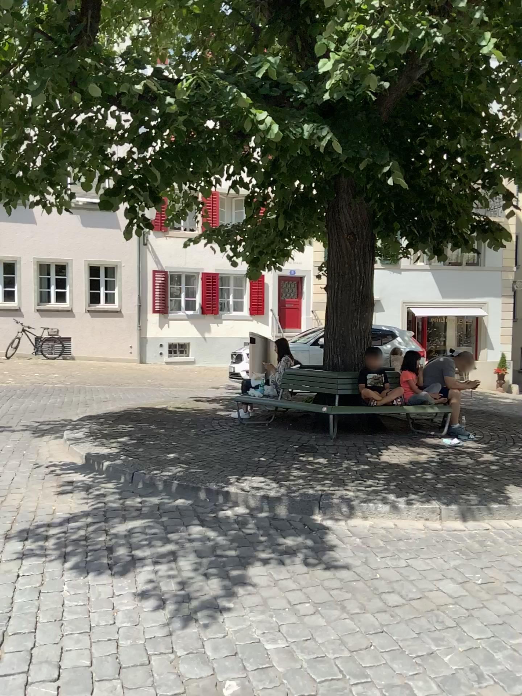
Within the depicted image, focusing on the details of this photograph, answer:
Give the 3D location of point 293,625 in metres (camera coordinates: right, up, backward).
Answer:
(0.15, -1.31, -2.71)

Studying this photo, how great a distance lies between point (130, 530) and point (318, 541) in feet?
4.03

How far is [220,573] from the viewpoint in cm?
321

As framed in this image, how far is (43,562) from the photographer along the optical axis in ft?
10.9

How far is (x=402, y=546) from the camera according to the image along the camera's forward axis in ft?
11.8

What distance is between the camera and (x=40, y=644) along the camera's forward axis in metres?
2.52

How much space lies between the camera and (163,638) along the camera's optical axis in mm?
2574

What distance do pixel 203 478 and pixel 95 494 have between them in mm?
901

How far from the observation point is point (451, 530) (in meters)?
3.82

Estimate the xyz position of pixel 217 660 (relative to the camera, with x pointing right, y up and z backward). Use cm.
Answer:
(-19, -132, -243)

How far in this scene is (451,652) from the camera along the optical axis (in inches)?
99.6

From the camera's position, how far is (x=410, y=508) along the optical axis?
13.9 feet

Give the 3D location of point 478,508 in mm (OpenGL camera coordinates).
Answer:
(1547, -1161, -4148)

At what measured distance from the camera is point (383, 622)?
2744mm
